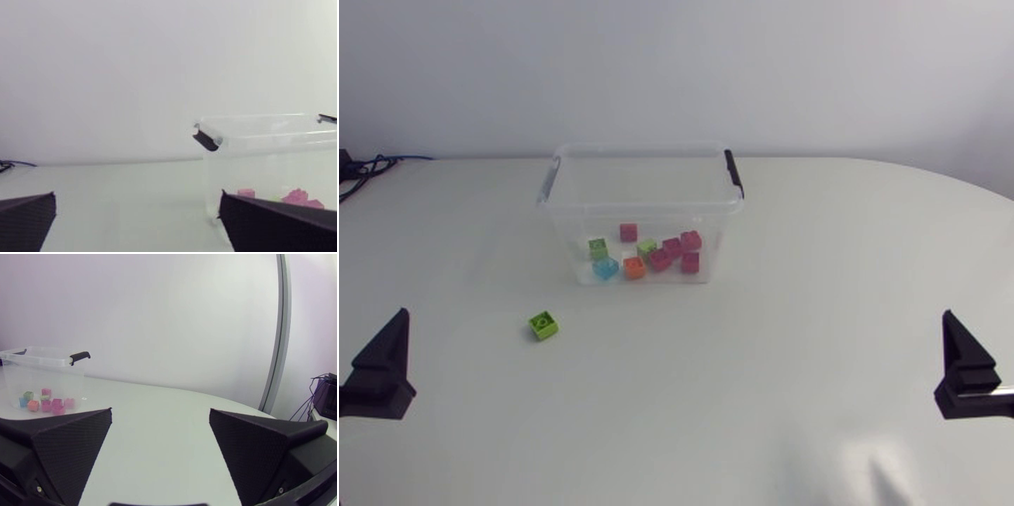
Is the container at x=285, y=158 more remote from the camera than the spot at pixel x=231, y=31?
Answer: No
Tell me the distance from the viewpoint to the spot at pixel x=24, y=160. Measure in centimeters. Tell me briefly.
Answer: Estimated at 75.4 centimeters.
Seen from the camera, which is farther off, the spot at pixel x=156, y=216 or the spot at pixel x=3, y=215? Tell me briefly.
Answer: The spot at pixel x=156, y=216 lies farther out.
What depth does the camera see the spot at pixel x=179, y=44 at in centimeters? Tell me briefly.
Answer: Somewhere near 75.4 centimeters.
